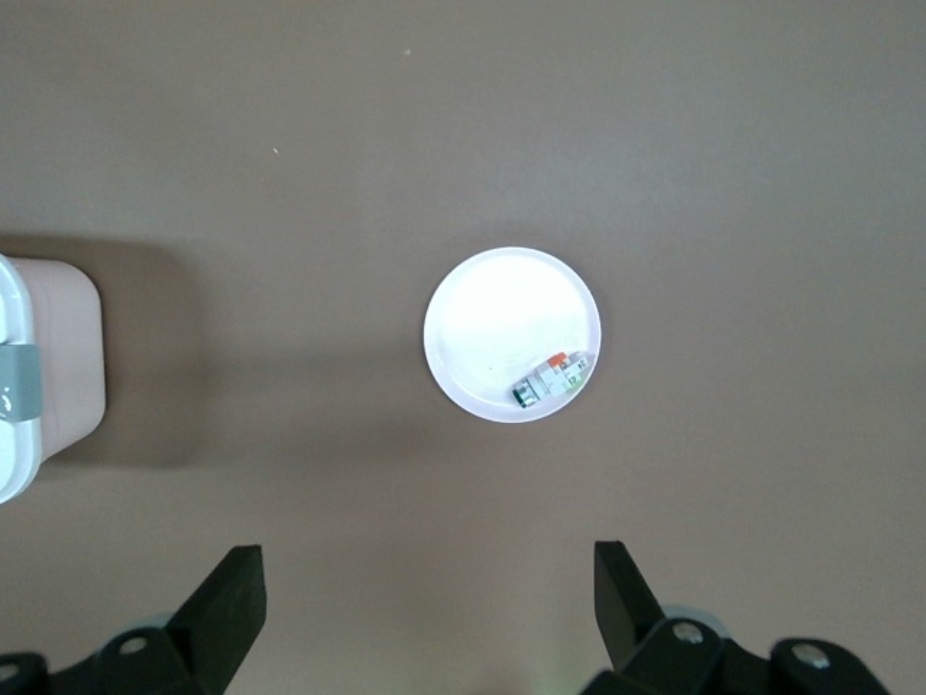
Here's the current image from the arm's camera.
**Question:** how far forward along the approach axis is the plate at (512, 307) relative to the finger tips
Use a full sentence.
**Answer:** Along the tool axis, the plate at (512, 307) sits beyond the tool tip by 43.8cm.

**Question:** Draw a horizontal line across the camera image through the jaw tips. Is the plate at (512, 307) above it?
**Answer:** Yes.

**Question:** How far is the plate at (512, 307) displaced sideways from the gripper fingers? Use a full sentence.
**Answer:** For the fingers to line up with the plate at (512, 307), the hand should shift 6.4cm right.

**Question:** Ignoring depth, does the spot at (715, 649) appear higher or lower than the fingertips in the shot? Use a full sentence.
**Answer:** The spot at (715, 649) is lower in the shot.

